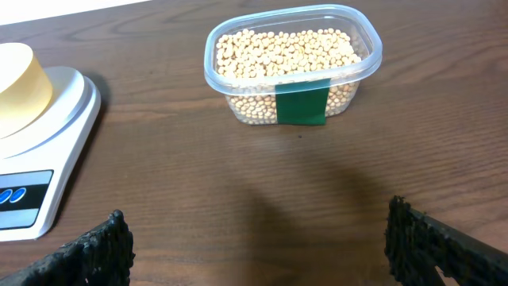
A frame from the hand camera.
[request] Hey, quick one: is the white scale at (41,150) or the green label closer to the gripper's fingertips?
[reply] the green label
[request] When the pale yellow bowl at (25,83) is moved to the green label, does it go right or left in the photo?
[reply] right
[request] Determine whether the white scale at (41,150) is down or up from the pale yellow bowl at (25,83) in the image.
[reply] down
